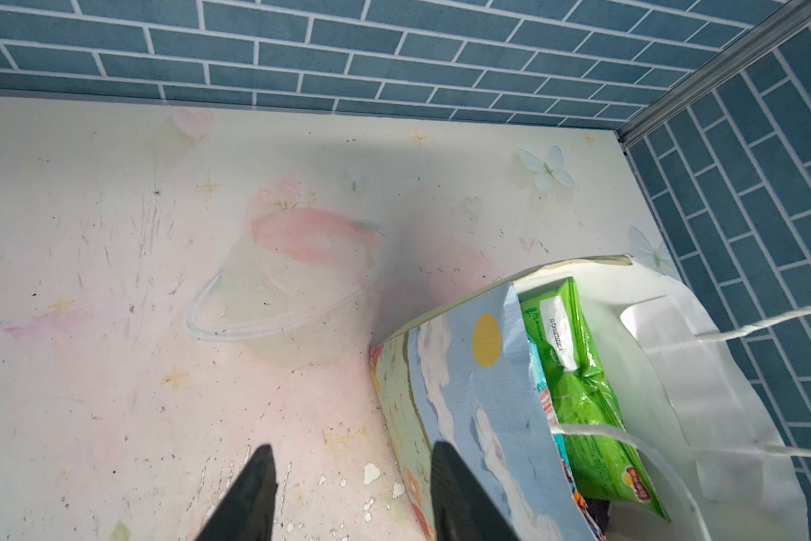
The green packet is to the right of the end effector, true? Write 1 for yes and 0 for no.
Answer: 1
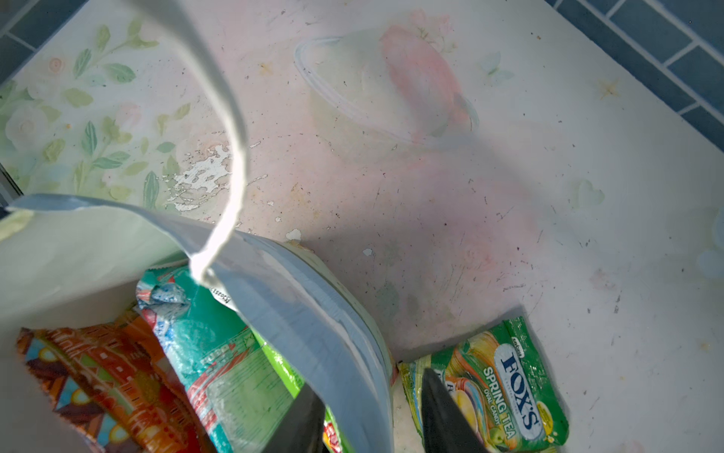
The green packet @ (x=491, y=373) is to the right of the end effector, true? Write 1 for yes and 0 for no.
Answer: 1
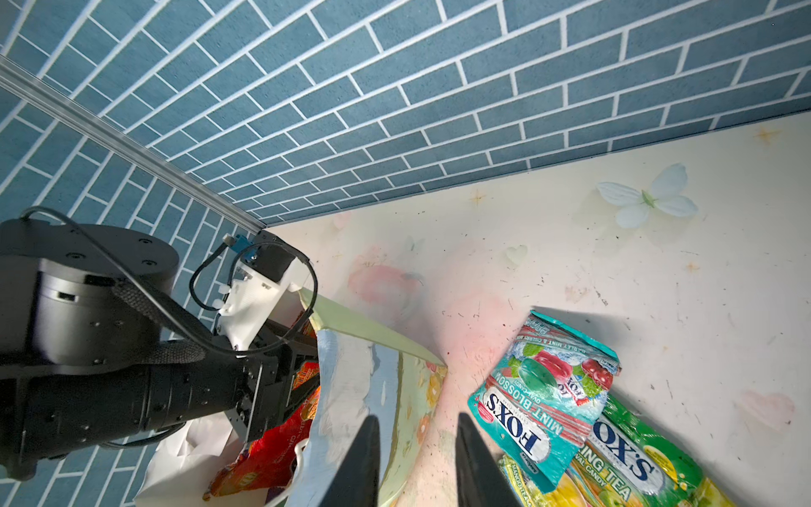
The teal packet is to the right of the end effector, true? Write 1 for yes and 0 for no.
Answer: 1
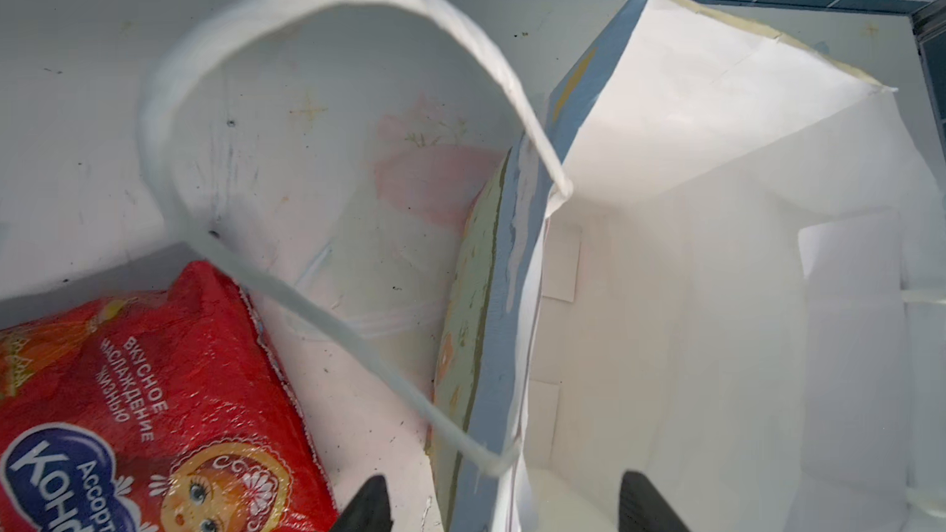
The red bag @ (x=120, y=460) is to the right of the end effector, true? Write 1 for yes and 0 for no.
Answer: 0
